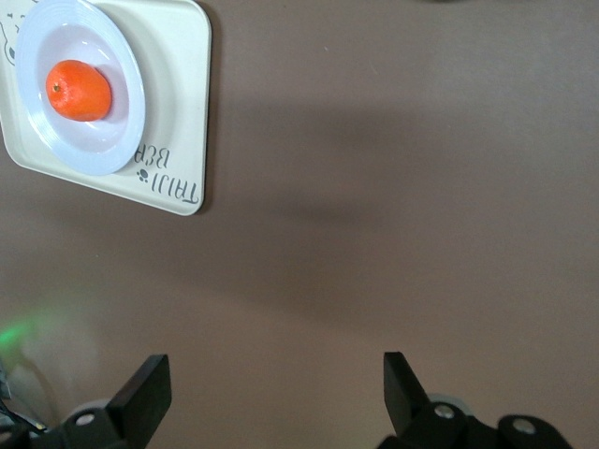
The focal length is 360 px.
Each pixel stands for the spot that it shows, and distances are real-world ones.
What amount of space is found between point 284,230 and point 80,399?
675 mm

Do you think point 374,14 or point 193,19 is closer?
point 374,14

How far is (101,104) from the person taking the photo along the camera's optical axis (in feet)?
1.556

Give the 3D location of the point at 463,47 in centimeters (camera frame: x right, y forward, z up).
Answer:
(15.1, 33.5, 16.7)

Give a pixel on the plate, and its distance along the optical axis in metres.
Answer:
[117,140], 0.513 metres

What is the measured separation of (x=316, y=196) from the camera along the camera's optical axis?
17.18 inches

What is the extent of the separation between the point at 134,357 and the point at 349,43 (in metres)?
0.634

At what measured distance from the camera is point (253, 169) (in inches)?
17.92

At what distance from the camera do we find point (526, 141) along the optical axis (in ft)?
1.118

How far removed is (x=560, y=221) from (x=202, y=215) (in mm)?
422

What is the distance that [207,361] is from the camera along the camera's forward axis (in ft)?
1.961

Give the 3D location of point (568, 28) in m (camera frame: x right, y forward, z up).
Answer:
(0.226, 0.304, 0.167)

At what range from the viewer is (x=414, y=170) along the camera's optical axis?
386 millimetres

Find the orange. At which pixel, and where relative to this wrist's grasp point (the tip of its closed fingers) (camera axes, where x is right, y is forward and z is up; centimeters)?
[80, 91], offset (-26.8, 28.7, 22.9)

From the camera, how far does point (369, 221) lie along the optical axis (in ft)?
1.386

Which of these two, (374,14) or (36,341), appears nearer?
(374,14)

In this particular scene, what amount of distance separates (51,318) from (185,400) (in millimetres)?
332

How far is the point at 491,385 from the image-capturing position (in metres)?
0.432

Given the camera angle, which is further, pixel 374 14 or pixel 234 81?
pixel 234 81
